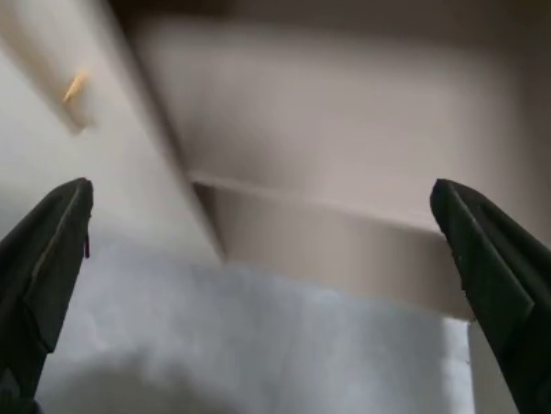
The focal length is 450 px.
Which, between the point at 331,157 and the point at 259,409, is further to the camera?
the point at 259,409

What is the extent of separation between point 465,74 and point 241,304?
542 millimetres

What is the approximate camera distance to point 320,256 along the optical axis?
2.389 feet

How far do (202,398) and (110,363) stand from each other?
18.9cm

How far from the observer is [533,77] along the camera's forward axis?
520mm

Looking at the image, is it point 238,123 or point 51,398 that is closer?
point 238,123

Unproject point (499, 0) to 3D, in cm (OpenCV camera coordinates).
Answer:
(27.1, -25.1, 56.4)

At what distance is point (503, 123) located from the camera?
1.641 feet

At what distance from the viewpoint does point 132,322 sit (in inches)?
33.25

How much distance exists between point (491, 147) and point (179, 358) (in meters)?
0.624

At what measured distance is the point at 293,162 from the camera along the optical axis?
19.39 inches

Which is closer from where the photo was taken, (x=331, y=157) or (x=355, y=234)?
(x=331, y=157)

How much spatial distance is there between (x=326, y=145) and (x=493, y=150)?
173mm

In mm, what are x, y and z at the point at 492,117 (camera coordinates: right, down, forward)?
(233, -97, 504)

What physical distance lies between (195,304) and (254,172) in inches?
17.57

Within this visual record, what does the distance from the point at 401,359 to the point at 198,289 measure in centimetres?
38.7

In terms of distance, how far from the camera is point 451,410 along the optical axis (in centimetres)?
76.6

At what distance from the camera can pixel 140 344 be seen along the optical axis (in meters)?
0.830

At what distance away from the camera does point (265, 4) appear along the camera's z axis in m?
0.569

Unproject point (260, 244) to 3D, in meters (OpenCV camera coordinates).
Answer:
(-0.027, 0.061, 0.738)

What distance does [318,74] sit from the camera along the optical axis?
0.536 metres
